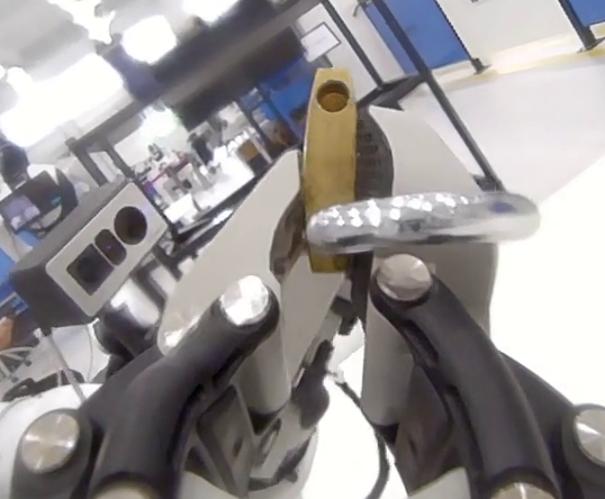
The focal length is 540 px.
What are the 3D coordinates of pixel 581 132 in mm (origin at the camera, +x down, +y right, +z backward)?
(-514, 1247, -2250)

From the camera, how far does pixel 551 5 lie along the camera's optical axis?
2.950m

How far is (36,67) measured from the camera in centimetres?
575.9

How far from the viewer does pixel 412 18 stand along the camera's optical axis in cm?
432.7

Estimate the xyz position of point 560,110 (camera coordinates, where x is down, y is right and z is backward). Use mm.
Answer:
(-698, 1318, -2571)

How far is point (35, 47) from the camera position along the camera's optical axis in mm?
5708

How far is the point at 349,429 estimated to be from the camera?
0.575 metres

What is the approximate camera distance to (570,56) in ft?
10.012

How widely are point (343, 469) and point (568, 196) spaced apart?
0.420 metres

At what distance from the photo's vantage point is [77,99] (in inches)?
215.63

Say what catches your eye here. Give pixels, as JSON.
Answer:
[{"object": "silver shackle", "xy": [418, 217]}]

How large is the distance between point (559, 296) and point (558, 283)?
2.0 centimetres

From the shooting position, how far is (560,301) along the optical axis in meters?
0.525
